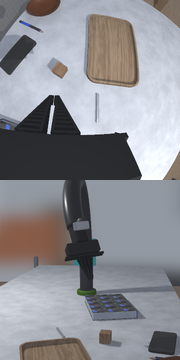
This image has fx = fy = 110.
What depth does the camera see the tray at (112, 52) at?
1: 34.5 cm
2: 60.2 cm
3: 104.8 cm
=> 1
Where along the depth axis is the block at (59, 70), counting from the camera?
1: 60.8 cm
2: 129.6 cm
3: 28.5 cm
=> 3
Farther one, the point at (156, 103) or the phone at (17, 54)?
1: the phone at (17, 54)
2: the point at (156, 103)
=> 2
